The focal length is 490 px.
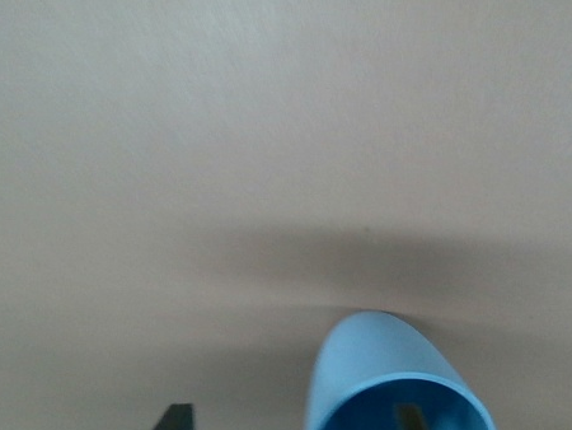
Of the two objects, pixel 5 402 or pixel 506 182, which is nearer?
pixel 506 182

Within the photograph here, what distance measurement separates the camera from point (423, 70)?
24.2 cm

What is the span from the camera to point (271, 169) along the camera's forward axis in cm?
25.6

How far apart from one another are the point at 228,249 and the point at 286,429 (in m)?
0.113

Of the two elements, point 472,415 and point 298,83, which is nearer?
point 472,415

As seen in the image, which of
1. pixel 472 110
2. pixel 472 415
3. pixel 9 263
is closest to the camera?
pixel 472 415

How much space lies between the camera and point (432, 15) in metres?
0.236

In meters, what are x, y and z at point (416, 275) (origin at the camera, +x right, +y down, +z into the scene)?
(0.071, 0.033, 0.264)

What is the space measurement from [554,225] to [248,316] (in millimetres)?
174

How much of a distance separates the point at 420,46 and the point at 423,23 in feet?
0.035

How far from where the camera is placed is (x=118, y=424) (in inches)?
11.28

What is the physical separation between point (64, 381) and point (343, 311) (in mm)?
163

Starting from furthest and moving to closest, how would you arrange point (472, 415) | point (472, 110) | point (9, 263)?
point (9, 263), point (472, 110), point (472, 415)

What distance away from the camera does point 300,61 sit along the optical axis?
9.63 inches

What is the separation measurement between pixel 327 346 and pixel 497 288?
102 mm

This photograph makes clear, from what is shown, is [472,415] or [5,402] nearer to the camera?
[472,415]

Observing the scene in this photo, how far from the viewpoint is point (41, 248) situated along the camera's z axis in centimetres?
26.8

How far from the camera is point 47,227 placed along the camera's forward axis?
266 millimetres

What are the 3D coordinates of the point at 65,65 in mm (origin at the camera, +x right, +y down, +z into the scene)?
(-106, -72, 250)

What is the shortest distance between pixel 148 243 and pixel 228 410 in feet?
0.350

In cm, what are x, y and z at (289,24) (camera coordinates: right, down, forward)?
(0.2, -9.1, 24.2)

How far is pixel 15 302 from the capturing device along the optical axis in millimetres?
274

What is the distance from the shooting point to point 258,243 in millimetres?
263
